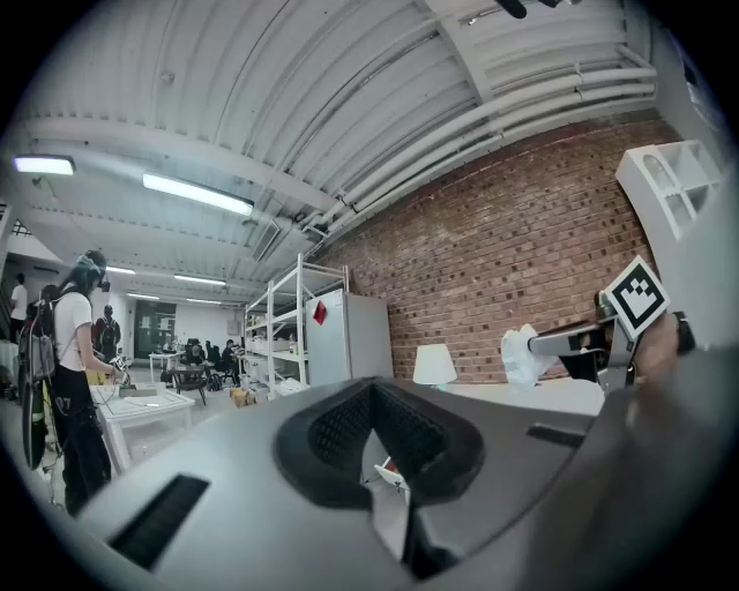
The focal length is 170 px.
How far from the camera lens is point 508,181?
102.8cm

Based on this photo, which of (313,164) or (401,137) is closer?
(401,137)

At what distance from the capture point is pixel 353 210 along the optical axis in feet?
5.887

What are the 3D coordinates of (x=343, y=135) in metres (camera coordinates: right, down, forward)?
(-0.260, -1.501, 1.279)

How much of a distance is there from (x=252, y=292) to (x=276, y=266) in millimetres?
1829

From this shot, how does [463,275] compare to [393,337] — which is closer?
[463,275]

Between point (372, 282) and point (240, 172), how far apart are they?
69.25 inches

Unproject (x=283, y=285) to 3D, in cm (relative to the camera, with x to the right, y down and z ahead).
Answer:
(-108.5, -12.6, 201.8)

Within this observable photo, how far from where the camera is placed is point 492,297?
1.090 meters

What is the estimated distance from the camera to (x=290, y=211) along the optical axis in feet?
7.172

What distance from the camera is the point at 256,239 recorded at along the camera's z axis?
8.745 ft

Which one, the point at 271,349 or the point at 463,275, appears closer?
the point at 463,275

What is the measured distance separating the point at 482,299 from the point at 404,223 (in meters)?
1.036

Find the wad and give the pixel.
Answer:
(521, 353)

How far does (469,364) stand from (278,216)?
9.379 ft

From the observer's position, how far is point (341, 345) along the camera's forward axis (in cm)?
114.7

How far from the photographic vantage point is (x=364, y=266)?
1.970m

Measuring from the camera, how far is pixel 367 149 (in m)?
1.448
